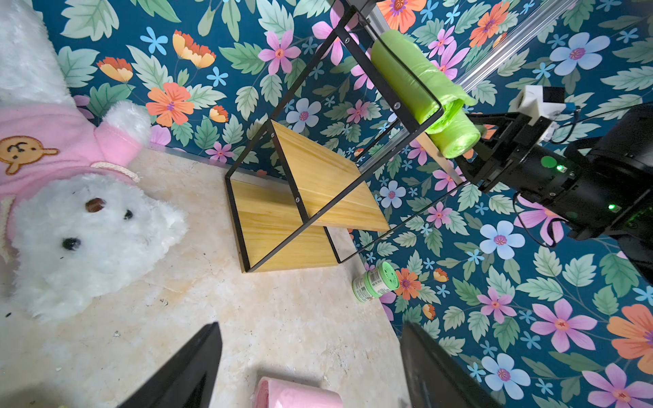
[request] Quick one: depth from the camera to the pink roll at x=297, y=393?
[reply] About 31.6 centimetres.
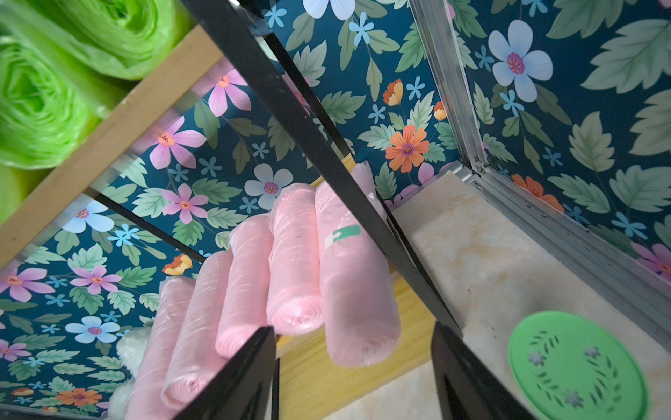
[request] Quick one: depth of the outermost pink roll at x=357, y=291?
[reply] About 13.7 centimetres.
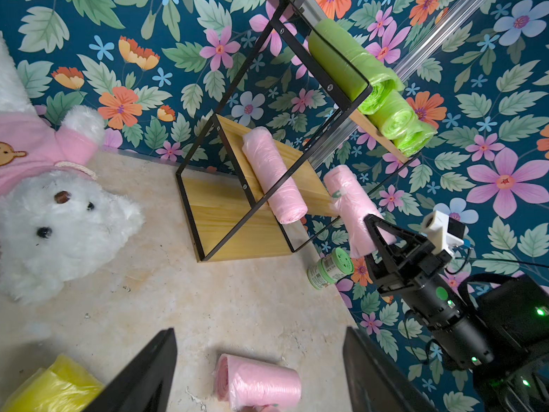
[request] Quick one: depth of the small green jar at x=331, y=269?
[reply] About 60.5 centimetres.
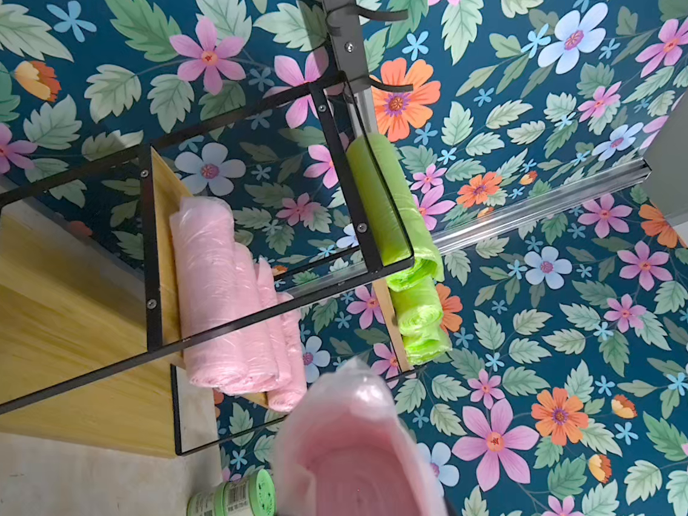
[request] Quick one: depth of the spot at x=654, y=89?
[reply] About 63.6 centimetres.
